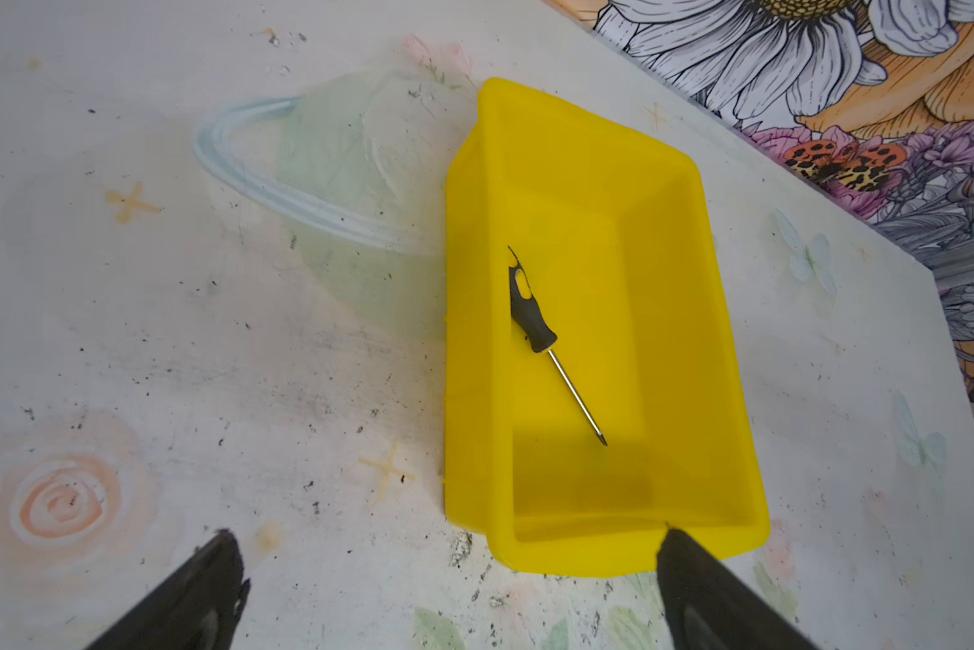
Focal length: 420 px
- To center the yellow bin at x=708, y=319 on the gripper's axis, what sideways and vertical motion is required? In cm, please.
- 17.5 cm to the right; 4.1 cm down
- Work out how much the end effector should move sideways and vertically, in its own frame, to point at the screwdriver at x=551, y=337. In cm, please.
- 7.0 cm to the right; 5.6 cm down
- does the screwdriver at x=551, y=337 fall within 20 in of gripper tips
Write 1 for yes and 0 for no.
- 1
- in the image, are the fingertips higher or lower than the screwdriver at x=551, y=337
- lower
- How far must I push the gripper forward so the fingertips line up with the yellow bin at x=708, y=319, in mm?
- 192 mm
